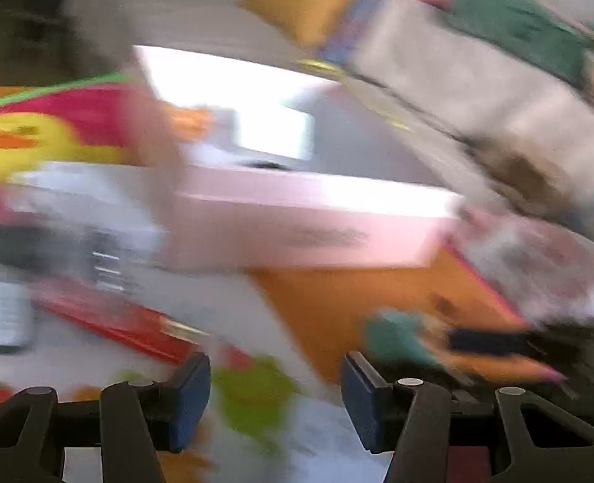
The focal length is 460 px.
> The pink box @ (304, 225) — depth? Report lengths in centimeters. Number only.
28
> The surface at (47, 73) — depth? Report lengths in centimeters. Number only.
155
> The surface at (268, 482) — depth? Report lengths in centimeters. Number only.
18
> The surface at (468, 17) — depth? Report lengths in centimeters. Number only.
98
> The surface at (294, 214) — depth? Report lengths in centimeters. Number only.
27
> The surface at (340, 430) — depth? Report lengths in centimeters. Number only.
21
